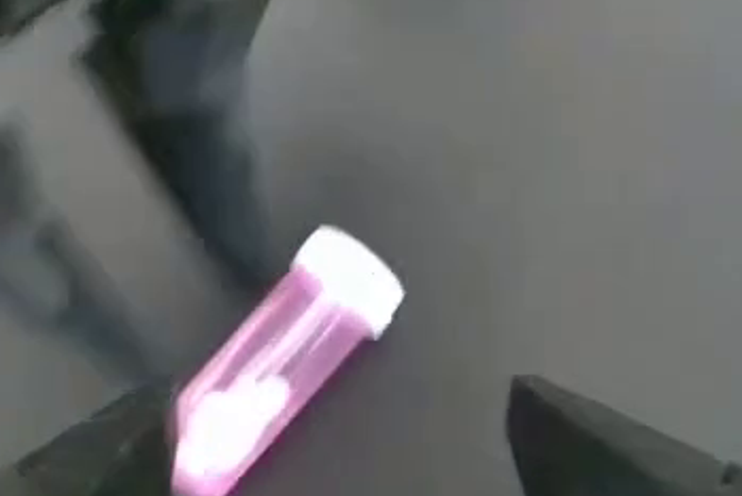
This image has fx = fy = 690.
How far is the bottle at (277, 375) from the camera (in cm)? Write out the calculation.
True size ~ 2.4 cm
Edge pixels: (230, 336), (309, 402)
Apparent size = sqrt((309 - 230)**2 + (402 - 336)**2) = 103 px
Distance = focal length * true size / apparent size = 690 * 2.4 / 103 = 16.1 cm
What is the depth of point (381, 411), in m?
0.16
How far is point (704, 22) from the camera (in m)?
0.19
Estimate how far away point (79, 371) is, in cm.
18.9
